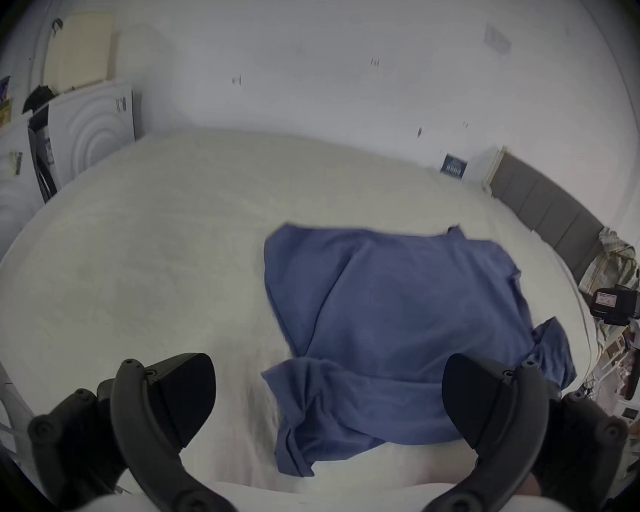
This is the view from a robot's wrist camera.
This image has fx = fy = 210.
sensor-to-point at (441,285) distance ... 320 millimetres
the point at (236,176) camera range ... 464 millimetres
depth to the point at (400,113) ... 881 millimetres
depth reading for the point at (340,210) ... 435 millimetres
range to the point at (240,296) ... 250 millimetres
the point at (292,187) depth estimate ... 469 millimetres
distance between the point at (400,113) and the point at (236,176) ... 921 millimetres
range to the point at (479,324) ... 271 millimetres
